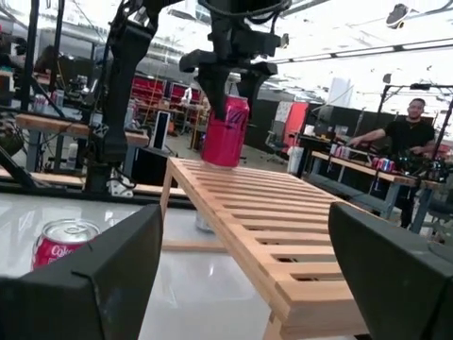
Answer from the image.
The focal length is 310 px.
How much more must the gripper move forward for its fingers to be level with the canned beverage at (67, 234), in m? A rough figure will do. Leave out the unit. 0.15
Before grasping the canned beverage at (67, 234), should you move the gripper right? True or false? false
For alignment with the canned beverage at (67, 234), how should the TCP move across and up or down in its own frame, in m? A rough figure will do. left by 0.15; down by 0.10
